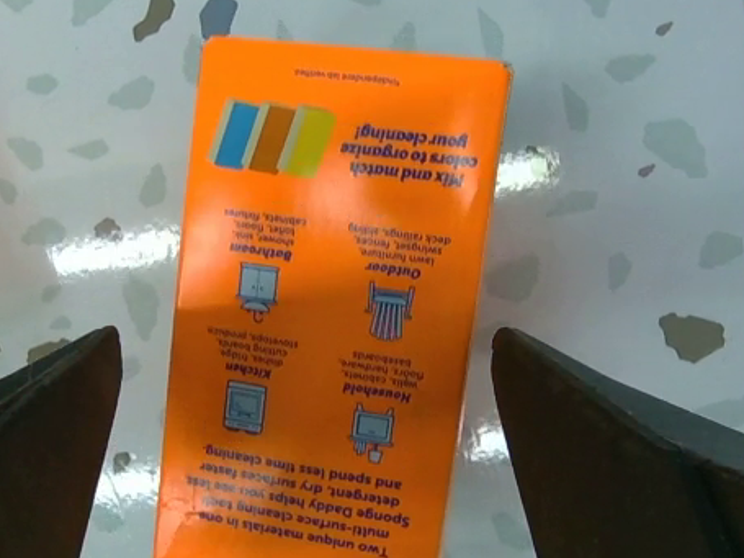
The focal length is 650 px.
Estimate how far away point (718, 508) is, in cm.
6.7
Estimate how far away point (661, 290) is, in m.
0.20
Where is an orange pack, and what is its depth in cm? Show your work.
Location: (342, 167)
Endpoints: (173, 338), (464, 370)
Size in the image = √((464 - 173)² + (370 - 338)²) = 293 px
Actual size ≈ 5.7 cm
Depth = focal length × actual size / size in the image = 650 × 5.7 / 293 = 12.6 cm
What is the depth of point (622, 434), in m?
0.09
